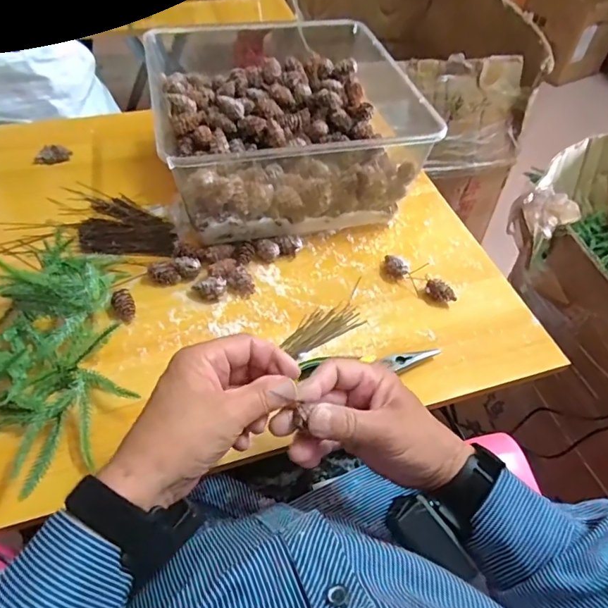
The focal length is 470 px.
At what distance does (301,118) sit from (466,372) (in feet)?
1.280

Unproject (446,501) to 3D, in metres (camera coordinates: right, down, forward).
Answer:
(0.106, 0.148, 0.355)

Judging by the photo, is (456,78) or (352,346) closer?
(352,346)

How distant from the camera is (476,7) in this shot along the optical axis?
3.835 ft

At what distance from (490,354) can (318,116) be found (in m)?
0.376

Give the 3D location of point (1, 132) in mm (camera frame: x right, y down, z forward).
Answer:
(-425, -241, 667)

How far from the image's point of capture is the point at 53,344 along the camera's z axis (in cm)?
43.8

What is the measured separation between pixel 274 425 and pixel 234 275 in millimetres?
217

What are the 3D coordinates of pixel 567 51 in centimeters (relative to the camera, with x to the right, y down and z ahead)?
(99.2, -95.2, 177.8)

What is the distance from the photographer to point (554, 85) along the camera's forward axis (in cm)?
176.8

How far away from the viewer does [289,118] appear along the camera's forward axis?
0.604m

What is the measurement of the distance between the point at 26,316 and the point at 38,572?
0.261 m

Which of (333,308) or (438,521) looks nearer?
(438,521)

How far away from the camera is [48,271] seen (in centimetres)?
46.7

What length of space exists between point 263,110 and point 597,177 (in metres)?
0.647

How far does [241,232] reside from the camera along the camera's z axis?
537 mm

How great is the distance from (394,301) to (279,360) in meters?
0.226

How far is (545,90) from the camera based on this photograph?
179.5cm

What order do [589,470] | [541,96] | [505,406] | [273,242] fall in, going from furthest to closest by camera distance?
[541,96] > [505,406] > [589,470] > [273,242]

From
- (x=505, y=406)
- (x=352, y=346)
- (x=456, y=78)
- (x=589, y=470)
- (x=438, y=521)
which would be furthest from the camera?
(x=456, y=78)

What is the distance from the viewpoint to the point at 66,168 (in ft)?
2.078

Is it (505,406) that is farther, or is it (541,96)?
(541,96)

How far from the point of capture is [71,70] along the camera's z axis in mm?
783
